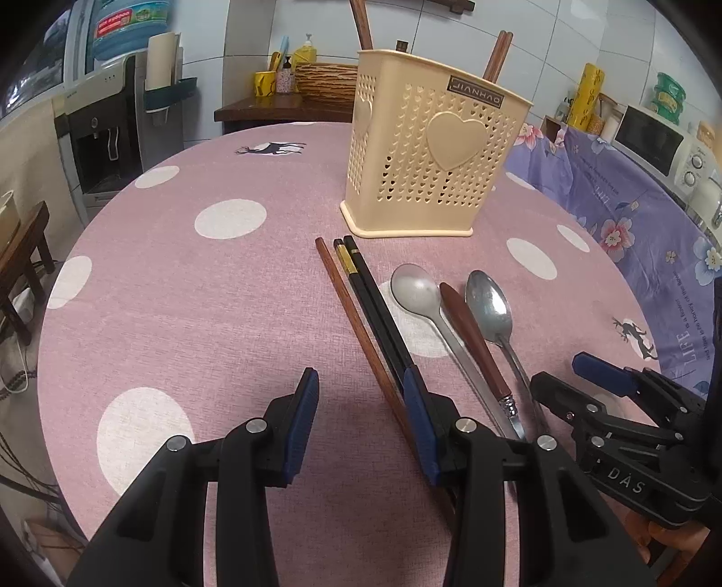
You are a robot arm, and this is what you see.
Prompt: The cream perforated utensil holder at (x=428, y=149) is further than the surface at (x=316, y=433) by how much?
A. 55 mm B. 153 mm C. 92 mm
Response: A. 55 mm

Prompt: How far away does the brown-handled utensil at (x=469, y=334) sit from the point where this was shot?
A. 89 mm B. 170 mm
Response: B. 170 mm

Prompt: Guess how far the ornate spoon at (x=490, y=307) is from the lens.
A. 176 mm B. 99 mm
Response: A. 176 mm

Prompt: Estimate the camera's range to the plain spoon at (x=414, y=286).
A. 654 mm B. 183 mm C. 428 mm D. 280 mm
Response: B. 183 mm

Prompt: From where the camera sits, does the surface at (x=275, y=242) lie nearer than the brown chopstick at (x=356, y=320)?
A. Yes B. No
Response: B. No

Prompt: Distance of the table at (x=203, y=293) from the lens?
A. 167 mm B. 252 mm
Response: A. 167 mm

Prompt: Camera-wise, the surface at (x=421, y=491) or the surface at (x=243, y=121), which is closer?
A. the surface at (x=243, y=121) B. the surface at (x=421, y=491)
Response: B. the surface at (x=421, y=491)

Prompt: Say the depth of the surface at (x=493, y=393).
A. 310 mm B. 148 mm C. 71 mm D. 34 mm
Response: B. 148 mm

